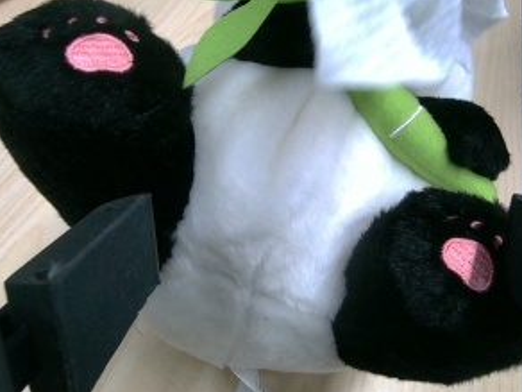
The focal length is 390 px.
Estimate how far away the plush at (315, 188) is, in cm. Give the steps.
Actual size ≈ 12.6 cm
Edge pixels: (38, 188), (494, 188)
Size in the image = 494 - 38 = 456 px
Depth = focal length · actual size / size in the image = 390 · 12.6 / 456 = 10.8 cm
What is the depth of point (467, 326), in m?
0.088
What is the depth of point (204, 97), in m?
0.118
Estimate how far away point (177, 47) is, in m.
0.277
